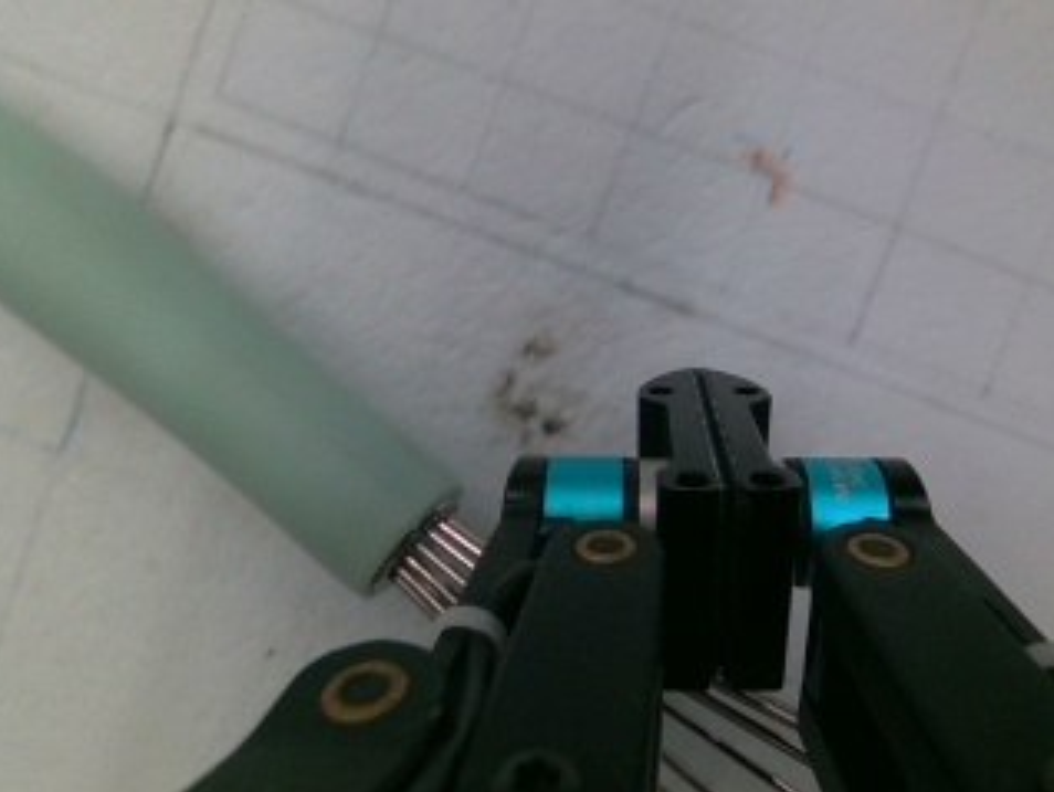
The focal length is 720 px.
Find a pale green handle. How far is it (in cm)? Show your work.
Position in the image: (38, 226)
Edges: (109, 382), (203, 266)
Size in pixels = √((203 - 109)² + (382 - 266)²) = 149 px
Actual size ≈ 2.4 cm
Depth = focal length × actual size / size in pixels = 720 × 2.4 / 149 = 11.6 cm
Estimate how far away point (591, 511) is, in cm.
7.6
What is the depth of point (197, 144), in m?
0.123
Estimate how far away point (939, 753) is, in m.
0.048
